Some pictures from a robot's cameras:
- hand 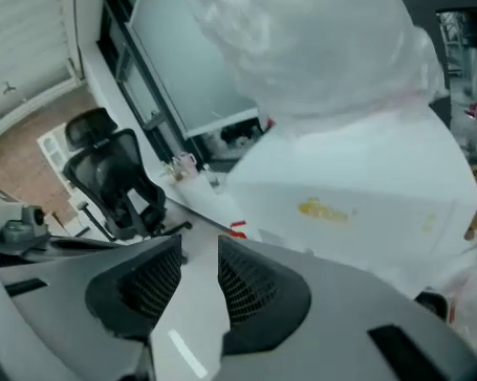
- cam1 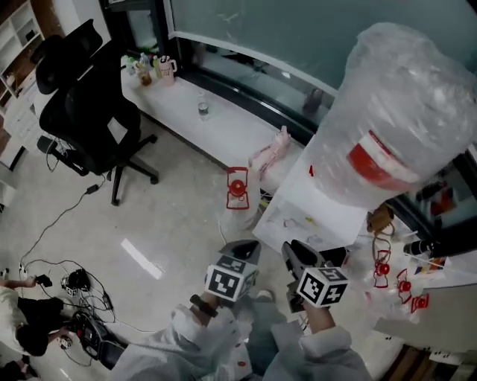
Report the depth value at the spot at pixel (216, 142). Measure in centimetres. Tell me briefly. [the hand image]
142.8 centimeters, roughly.
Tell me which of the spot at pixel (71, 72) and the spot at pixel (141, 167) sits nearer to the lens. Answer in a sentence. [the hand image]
The spot at pixel (141, 167) is closer to the camera.
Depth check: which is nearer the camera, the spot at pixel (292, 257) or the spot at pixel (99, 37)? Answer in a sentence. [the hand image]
The spot at pixel (292, 257) is closest.
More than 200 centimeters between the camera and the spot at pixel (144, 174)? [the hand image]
No
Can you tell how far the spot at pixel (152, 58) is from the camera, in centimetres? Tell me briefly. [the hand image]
Depth: 92.1 centimeters.
